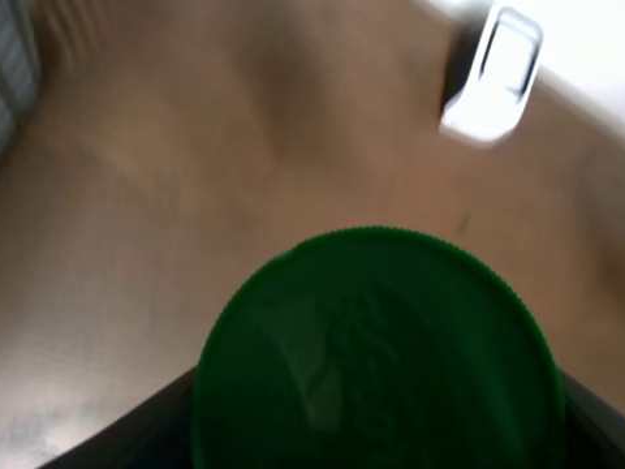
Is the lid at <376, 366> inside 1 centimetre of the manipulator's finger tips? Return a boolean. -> False
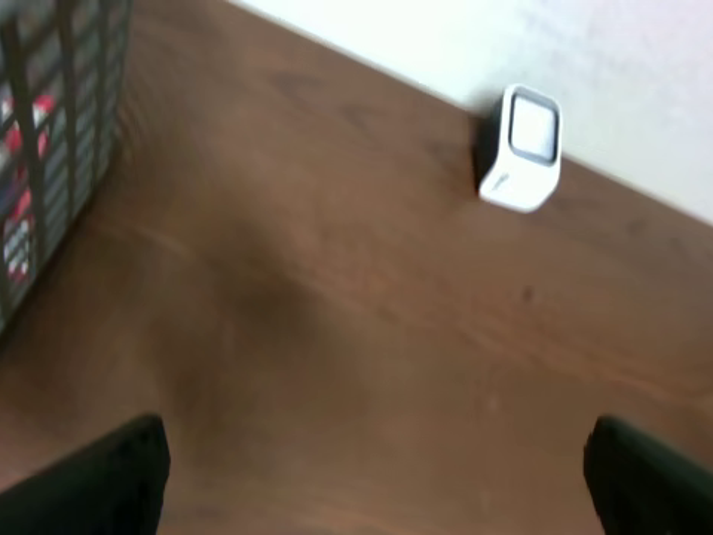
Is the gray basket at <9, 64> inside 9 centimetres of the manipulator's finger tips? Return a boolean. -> False
